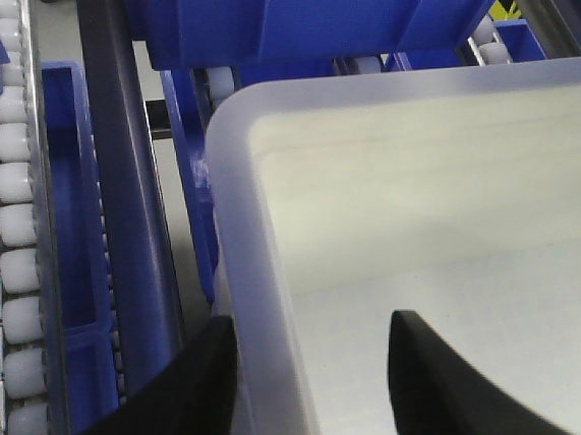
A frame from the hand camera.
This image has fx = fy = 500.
(1) The blue crate at (186, 33) — how much sideways and how much up or down to line up (centimetres)? Leave out the unit. Use signs: + is right and up.
Solution: -9.8, 6.5
(2) Robot, how far forward along the tool axis is the blue crate at (186, 33) from your fingertips (centimetres)? Leave out the unit.
Solution: 34.1
